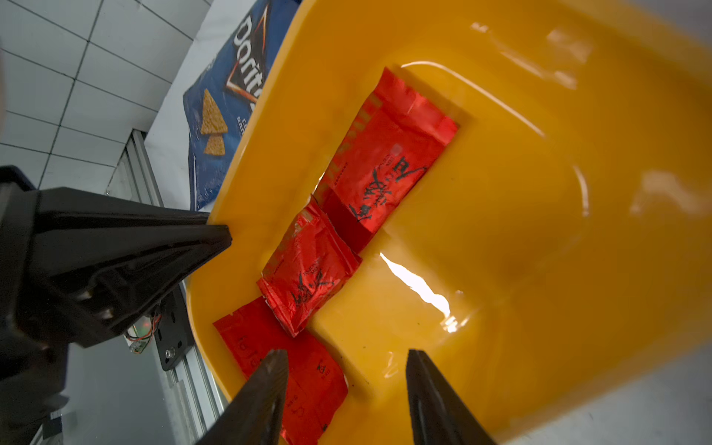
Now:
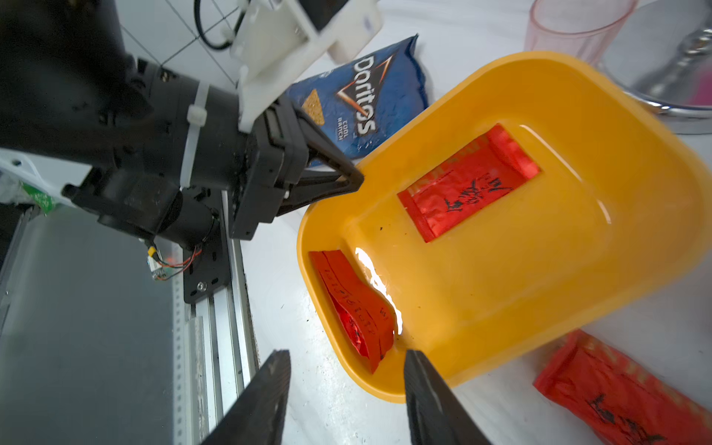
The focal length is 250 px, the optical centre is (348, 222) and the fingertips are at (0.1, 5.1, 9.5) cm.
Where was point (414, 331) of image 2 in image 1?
[367, 375]
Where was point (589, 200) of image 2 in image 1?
[551, 150]
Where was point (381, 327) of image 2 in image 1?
[317, 391]
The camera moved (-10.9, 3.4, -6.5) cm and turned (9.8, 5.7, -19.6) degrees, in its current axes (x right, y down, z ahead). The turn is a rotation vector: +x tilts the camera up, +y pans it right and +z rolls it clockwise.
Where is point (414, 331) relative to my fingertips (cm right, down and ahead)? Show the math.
Same point in image 1: (367, 375)
Lens distortion: small
With the camera's turn undone = (367, 375) rotated by (-9.8, -5.7, 19.6) degrees = (275, 435)
Parallax in x = 275 − 414 = -139 px
Pixels from centre = 275 − 348 = -73 px
Depth = (focal length × move right − pixels from centre × move ahead) / parallax = (250 × (-10.9) − (-73) × (-6.5)) / (-139) = (-2725 − 474.5) / (-139) = -3199.5 / (-139) = 23.0 cm
Right of the camera ≈ 6.0 cm
Down from the camera ≈ 9.4 cm
From the fingertips = (right, down, depth) − fingertips = (6.0, 9.4, 23.0) − (0.1, 5.1, 9.5) = (5.9, 4.3, 13.5) cm
Between the fingers? no
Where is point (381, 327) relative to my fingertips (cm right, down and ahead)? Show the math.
Same point in image 1: (317, 391)
Lens distortion: small
With the camera's turn undone = (317, 391) rotated by (-9.8, -5.7, 19.6) degrees = (212, 439)
Parallax in x = 212 − 381 = -169 px
Pixels from centre = 212 − 348 = -136 px
Depth = (focal length × move right − pixels from centre × move ahead) / parallax = (250 × (-10.9) − (-136) × (-6.5)) / (-169) = (-2725 − 884) / (-169) = -3609 / (-169) = 21.4 cm
Right of the camera ≈ 2.8 cm
Down from the camera ≈ 8.4 cm
From the fingertips = (right, down, depth) − fingertips = (2.8, 8.4, 21.4) − (0.1, 5.1, 9.5) = (2.7, 3.3, 11.9) cm
Between the fingers? no
